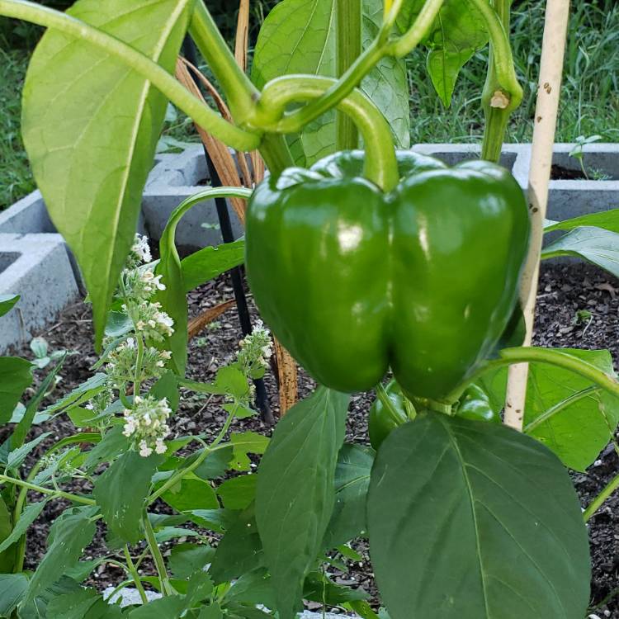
sensor-to-green leaf located at [349, 495] distance (millimetres) = 511
the black metal stake located at [235, 271] camera distance (millimetres) = 857
line length the black metal stake located at [235, 271] to the green leaf located at [349, 495] (millimetres) = 364
depth at the ripening pepper fruit located at [387, 270] (millimetres) = 385
line length the green stem located at [350, 106] to the ripening pepper fruit located at [387, 270] (millimetres) = 48
point [54, 323] vs the green stem located at [350, 106] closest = green stem located at [350, 106]
point [333, 414] vs point [498, 206] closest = point [498, 206]
